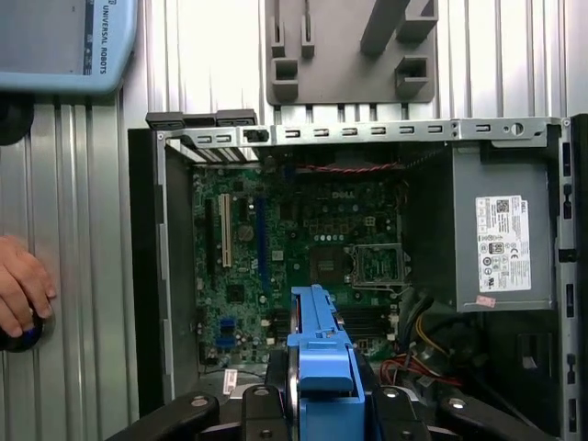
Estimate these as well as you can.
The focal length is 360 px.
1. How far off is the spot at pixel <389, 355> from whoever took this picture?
0.44 m.
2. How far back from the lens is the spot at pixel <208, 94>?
0.45 m.
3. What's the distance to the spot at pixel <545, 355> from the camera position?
0.30 m.
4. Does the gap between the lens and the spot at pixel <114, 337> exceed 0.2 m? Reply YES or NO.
YES.
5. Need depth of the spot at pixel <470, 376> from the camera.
0.42 m.
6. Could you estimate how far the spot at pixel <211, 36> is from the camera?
0.45 m.
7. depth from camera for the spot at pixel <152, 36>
0.45 m.
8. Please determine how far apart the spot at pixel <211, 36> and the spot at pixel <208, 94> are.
0.07 m.
